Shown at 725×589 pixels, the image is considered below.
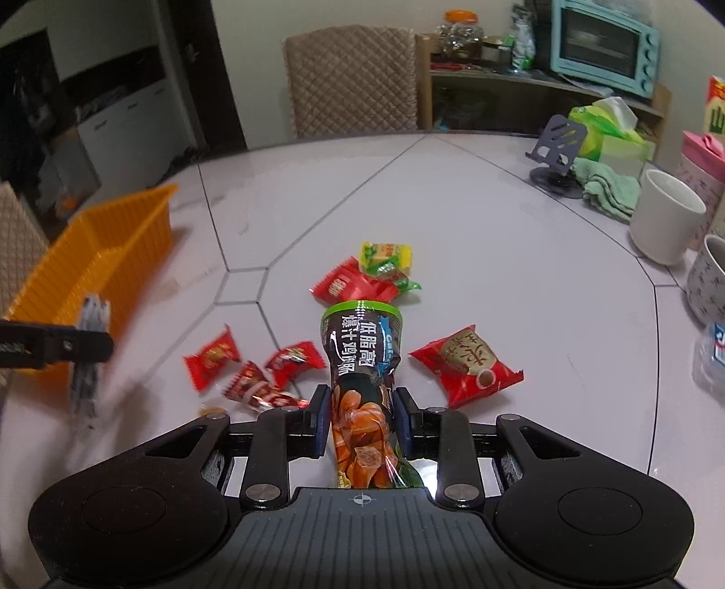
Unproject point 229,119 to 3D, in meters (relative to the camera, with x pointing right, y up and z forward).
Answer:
(-1.233, 1.787, 2.580)

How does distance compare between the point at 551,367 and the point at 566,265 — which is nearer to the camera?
the point at 551,367

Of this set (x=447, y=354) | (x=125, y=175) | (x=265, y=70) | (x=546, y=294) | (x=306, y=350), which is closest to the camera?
(x=447, y=354)

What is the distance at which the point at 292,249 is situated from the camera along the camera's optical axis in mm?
339

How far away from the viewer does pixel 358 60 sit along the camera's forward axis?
2.853 ft

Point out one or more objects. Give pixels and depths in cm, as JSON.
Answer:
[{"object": "green-topped chicken snack pouch", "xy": [361, 349], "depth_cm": 15.2}]

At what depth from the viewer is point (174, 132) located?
2.375 meters

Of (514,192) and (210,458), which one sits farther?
(514,192)

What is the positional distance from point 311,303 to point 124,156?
2.577 m

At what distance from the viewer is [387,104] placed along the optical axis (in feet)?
3.181

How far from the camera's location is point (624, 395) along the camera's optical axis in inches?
7.60

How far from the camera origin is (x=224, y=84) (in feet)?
7.591

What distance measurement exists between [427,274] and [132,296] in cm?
30.4

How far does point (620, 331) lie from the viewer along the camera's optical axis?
22.9 cm

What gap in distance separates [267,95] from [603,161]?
4.233 ft

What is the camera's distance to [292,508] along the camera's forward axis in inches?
2.09

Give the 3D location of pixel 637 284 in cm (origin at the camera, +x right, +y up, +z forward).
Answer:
(28.0, 2.9, 26.0)

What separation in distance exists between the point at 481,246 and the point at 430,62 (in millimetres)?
830
